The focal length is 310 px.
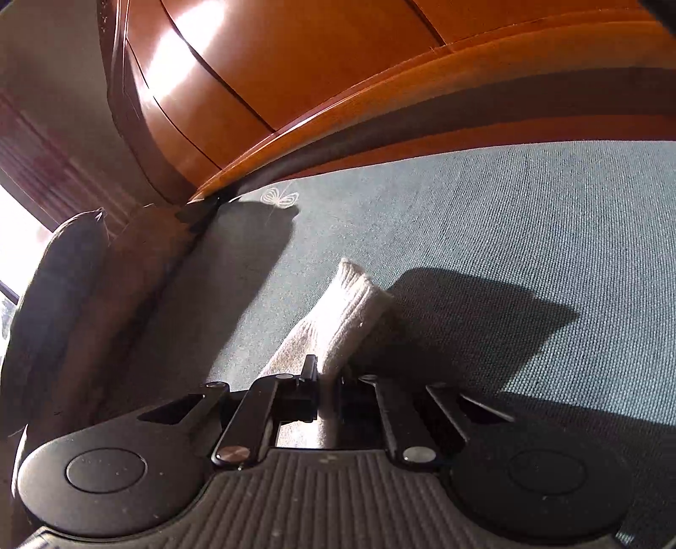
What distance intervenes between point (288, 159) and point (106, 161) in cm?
207.1

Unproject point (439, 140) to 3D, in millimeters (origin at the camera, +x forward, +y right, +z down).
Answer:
(208, 85, -113)

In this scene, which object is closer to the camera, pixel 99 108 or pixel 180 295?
pixel 180 295

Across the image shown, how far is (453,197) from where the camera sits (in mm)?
169

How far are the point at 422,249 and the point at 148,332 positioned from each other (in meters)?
0.596

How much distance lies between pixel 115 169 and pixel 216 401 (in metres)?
2.300

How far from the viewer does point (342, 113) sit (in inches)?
8.91

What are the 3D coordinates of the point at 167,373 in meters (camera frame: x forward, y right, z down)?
(0.358, -0.204, 0.107)

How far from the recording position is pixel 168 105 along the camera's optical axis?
44.5cm

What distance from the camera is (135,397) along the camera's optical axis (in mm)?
420

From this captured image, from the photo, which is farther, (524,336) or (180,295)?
(180,295)

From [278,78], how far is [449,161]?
19.3 cm

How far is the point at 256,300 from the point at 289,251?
54mm

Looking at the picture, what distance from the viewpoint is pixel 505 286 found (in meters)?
0.118

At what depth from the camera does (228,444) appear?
0.062m

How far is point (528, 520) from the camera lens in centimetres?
3.5

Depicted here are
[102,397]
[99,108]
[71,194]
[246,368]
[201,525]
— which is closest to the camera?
[201,525]

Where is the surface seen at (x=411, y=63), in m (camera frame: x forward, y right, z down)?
(0.164, 0.056, -0.151)

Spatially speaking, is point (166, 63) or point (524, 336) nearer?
point (524, 336)

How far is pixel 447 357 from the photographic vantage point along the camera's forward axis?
123 mm

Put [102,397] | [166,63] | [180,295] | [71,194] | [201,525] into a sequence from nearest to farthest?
[201,525], [166,63], [180,295], [102,397], [71,194]

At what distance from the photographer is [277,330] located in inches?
8.80
